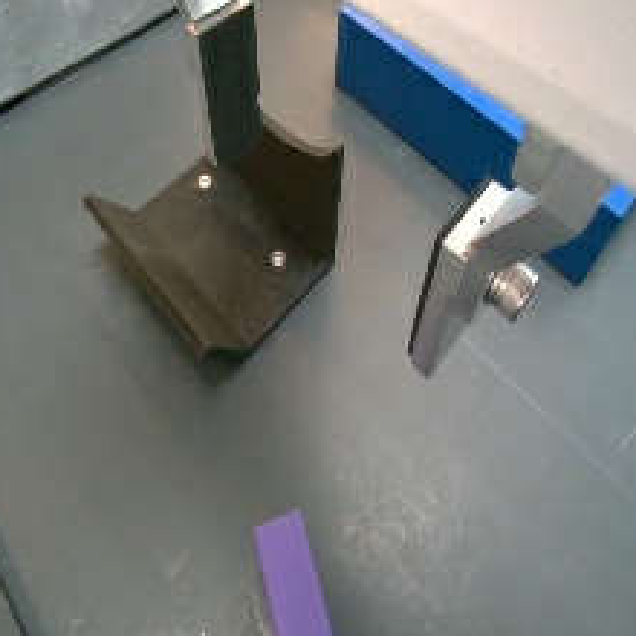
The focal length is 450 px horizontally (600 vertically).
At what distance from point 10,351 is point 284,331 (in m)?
0.167

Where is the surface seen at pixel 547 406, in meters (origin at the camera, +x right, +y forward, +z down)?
(0.133, 0.265, 0.038)

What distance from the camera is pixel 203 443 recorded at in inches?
9.66

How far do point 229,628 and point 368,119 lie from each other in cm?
29.5

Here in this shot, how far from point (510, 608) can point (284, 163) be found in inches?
8.55

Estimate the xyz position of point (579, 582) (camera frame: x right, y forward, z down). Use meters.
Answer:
(0.128, 0.224, 0.097)

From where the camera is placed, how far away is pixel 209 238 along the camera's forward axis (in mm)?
299

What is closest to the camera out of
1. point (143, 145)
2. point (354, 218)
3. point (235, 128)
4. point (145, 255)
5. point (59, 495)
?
point (235, 128)

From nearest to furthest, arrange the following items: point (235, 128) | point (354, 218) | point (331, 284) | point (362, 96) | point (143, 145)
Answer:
point (235, 128) < point (331, 284) < point (354, 218) < point (143, 145) < point (362, 96)

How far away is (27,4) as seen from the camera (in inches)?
14.23

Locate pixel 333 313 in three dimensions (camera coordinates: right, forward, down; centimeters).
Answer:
(1.0, 28.6, -0.2)

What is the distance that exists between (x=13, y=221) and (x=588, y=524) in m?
0.385

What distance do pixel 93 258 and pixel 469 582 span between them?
0.882 ft

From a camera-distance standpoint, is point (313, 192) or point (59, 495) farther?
point (313, 192)

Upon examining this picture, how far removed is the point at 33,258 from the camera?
0.295 metres

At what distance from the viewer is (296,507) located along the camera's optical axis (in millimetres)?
233

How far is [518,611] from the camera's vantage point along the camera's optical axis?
0.711 feet

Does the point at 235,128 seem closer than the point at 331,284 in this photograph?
Yes

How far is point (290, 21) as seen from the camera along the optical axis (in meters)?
0.431

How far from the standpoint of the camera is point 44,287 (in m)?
0.285

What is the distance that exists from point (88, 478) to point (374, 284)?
0.189 m

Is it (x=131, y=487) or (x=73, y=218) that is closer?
(x=131, y=487)

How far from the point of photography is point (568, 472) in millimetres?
248
